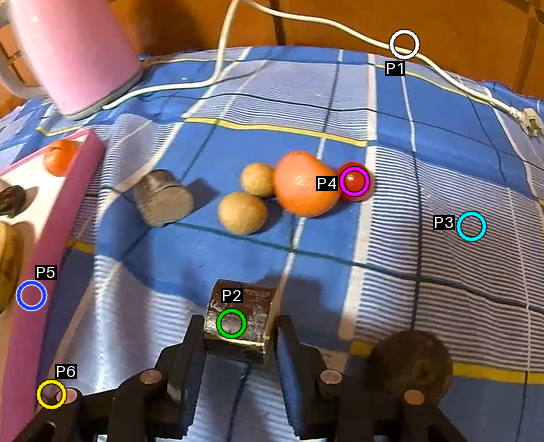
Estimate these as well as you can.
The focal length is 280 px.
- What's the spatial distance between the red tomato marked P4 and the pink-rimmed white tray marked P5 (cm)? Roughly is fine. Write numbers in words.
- twenty-two centimetres
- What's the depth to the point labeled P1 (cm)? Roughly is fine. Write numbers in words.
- thirty-one centimetres
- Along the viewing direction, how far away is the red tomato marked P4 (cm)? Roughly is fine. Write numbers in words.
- seventeen centimetres
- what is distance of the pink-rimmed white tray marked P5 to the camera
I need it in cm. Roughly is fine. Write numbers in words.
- thirteen centimetres
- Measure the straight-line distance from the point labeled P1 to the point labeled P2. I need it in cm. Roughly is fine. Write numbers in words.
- forty-two centimetres
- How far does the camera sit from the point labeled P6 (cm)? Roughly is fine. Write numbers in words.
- eleven centimetres
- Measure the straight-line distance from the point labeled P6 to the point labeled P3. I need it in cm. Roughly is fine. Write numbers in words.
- thirty centimetres
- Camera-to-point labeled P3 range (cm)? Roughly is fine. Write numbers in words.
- sixteen centimetres
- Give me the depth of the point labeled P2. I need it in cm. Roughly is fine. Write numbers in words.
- ten centimetres
